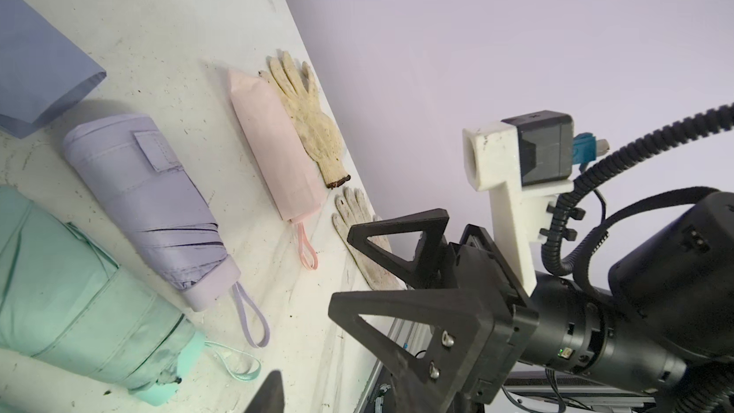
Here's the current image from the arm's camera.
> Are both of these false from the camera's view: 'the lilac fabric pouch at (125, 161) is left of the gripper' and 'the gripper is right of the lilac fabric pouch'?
No
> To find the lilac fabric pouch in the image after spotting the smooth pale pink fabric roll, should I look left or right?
Left
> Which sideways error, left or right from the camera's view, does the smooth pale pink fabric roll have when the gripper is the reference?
Left
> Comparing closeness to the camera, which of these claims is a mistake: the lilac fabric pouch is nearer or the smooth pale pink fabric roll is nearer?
The smooth pale pink fabric roll is nearer
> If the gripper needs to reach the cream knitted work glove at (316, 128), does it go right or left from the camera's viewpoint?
Left
